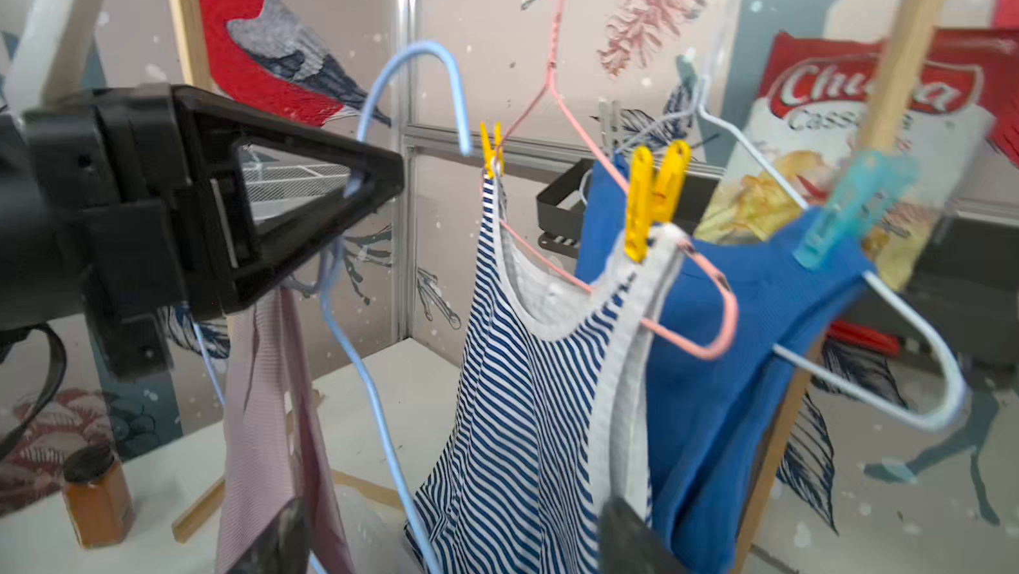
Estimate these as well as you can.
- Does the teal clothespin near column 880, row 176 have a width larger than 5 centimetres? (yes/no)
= no
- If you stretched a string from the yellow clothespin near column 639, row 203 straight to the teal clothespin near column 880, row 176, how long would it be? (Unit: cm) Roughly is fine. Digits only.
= 10
